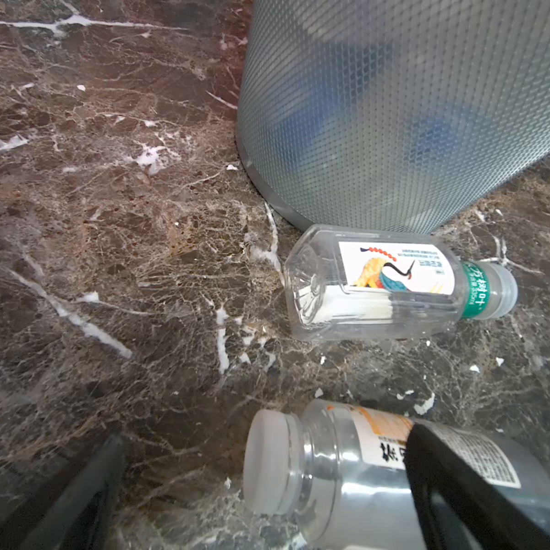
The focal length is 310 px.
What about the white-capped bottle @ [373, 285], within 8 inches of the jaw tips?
Yes.
